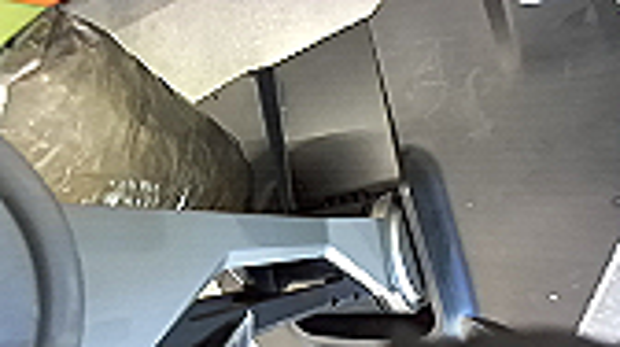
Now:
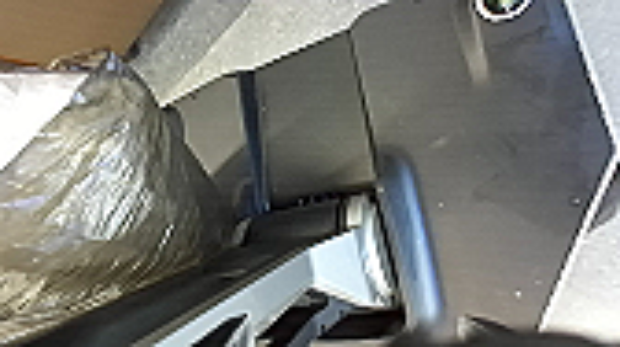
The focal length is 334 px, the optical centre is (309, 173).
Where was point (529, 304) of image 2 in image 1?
[567, 307]
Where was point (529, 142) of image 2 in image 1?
[567, 136]
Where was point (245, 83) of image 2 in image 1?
[263, 80]
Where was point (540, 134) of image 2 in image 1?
[580, 128]
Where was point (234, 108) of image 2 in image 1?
[254, 109]
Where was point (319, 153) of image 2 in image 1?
[341, 150]
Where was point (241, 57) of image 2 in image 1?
[260, 49]
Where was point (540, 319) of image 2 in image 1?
[579, 323]
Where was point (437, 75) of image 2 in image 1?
[463, 67]
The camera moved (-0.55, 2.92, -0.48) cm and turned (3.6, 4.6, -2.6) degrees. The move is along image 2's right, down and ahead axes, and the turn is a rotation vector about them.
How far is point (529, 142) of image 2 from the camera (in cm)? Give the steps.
In image 1: (567, 136)
Lens distortion: small
Without the rotation = (567, 136) rotated by (-3.6, -4.6, 2.6) degrees = (527, 169)
Shift in y = 169 − 142 = 27 px
Pixels from centre = 169 − 173 = -4 px
Depth = (focal length × move down − pixels from centre × move ahead) ÷ shift = (334 × 2.92 − (-4) × (-0.48)) ÷ 27 = (975.28 − 1.92) ÷ 27 = 973.36 ÷ 27 = 36.1 cm
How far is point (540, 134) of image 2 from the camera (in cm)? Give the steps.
In image 1: (580, 128)
Lens distortion: small
Without the rotation = (580, 128) rotated by (-3.6, -4.6, 2.6) degrees = (538, 162)
Shift in y = 162 − 134 = 28 px
Pixels from centre = 162 − 173 = -11 px
Depth = (focal length × move down − pixels from centre × move ahead) ÷ shift = (334 × 2.92 − (-11) × (-0.48)) ÷ 28 = (975.28 − 5.28) ÷ 28 = 970 ÷ 28 = 34.6 cm
